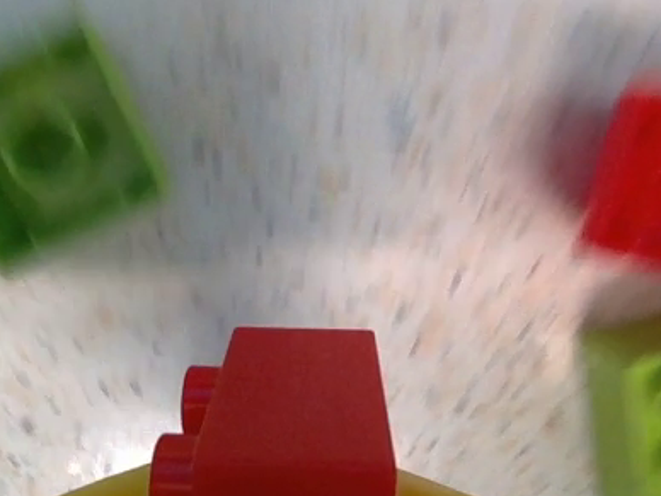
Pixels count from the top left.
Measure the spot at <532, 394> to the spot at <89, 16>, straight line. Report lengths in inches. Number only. 4.9
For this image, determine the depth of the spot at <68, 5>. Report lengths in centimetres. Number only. 12.0
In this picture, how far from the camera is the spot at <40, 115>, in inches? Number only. 4.1
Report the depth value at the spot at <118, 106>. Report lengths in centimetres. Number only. 10.6
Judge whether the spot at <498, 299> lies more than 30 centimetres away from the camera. no
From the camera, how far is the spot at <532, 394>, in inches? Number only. 6.1
